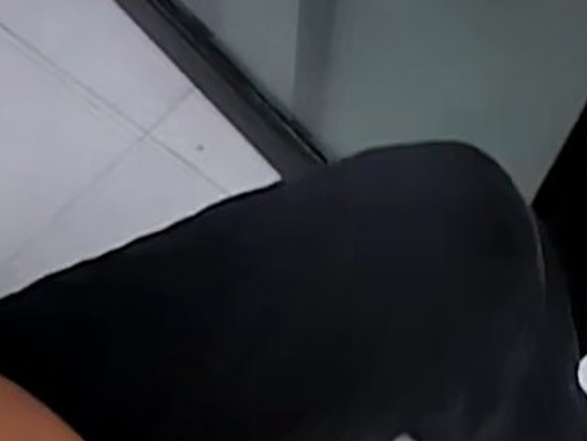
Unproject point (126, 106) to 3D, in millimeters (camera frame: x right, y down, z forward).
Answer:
(-172, -118, 952)

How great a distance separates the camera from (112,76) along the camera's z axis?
0.96 m

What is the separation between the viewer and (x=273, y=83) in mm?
948

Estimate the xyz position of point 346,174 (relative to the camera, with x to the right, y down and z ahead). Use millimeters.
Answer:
(25, -22, 432)

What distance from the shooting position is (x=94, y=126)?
0.94 metres

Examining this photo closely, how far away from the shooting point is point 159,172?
927 mm

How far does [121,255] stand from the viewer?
459 mm

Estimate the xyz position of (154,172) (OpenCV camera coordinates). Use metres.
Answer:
(-0.138, -0.049, 0.929)

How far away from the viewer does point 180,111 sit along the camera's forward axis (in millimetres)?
950

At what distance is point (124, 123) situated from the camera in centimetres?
94.8

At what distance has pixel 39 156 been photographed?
936 mm

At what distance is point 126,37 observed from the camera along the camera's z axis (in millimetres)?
978
